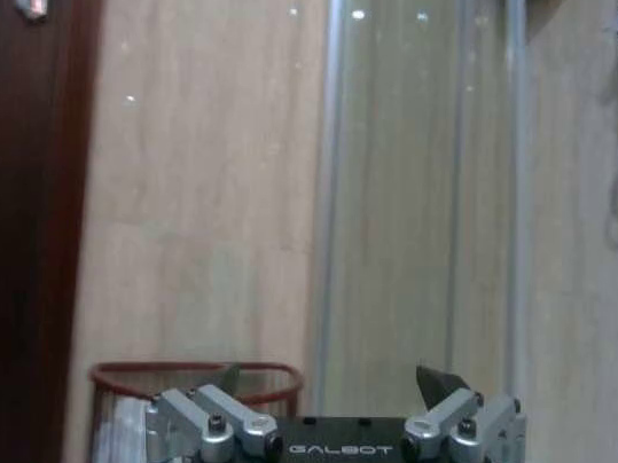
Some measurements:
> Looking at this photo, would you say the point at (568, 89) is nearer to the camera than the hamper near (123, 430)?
No.
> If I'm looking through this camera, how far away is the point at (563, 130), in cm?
~127.0 centimeters.
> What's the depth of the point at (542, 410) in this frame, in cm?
~115.9 centimeters.
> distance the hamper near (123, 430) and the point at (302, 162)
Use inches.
~23.7 inches.
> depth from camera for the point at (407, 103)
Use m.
~1.120 meters.
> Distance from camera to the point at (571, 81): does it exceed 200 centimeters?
No.
